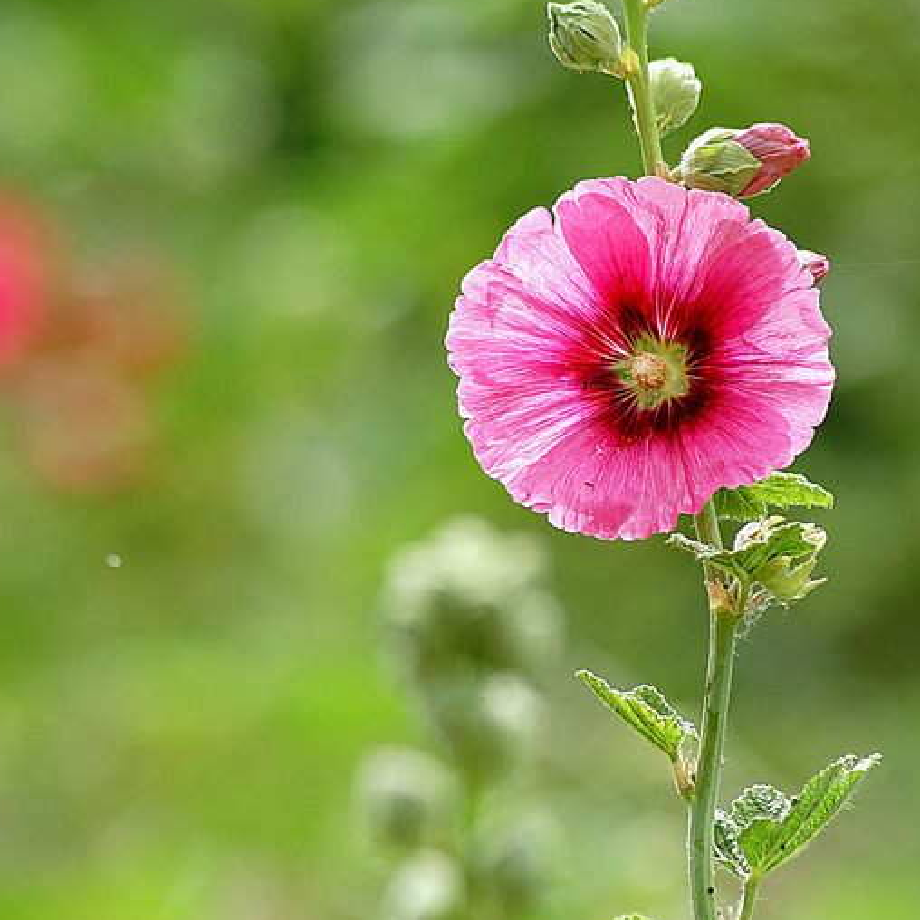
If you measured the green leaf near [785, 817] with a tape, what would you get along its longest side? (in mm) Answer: 44
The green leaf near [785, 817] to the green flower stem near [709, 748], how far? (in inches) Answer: 1.2
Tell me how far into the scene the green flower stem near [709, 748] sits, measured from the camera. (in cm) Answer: 52.5
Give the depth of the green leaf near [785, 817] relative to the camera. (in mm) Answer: 542
